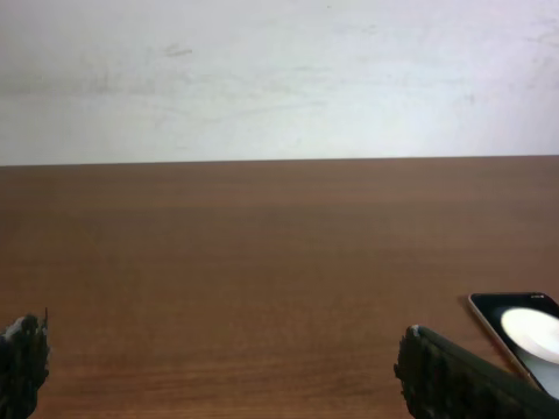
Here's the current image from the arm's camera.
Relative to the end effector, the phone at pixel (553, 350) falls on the right.
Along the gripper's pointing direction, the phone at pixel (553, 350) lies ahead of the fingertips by 0.14 m.
